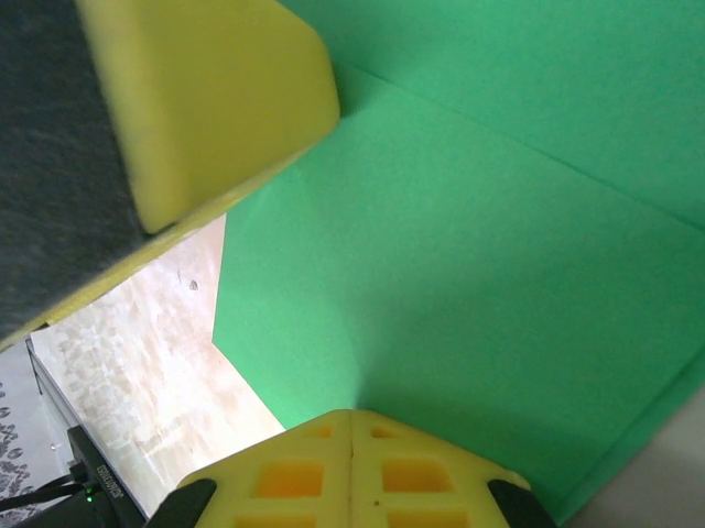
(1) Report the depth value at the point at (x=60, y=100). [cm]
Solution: 3.4 cm
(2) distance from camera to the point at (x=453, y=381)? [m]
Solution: 0.072 m
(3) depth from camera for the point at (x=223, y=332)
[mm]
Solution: 127 mm
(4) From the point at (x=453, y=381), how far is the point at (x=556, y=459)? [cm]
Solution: 1.8 cm
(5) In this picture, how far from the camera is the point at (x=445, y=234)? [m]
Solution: 0.067 m
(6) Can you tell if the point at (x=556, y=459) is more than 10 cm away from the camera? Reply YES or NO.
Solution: NO
